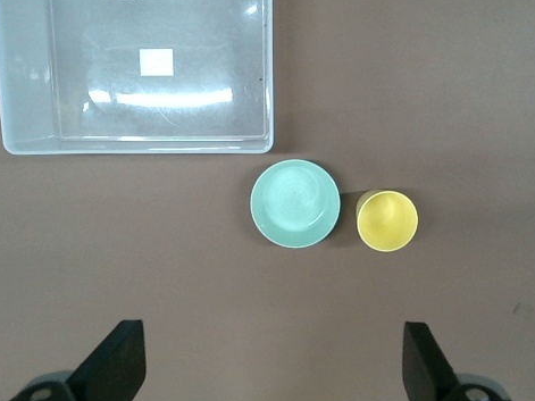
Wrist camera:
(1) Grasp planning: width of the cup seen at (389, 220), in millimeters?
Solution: 77 mm
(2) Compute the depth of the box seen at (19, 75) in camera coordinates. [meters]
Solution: 0.545 m
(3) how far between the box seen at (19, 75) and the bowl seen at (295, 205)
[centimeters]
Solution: 39.1 cm
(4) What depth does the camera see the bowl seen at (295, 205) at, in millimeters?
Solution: 630 mm
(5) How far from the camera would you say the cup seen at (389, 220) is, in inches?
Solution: 23.8 in
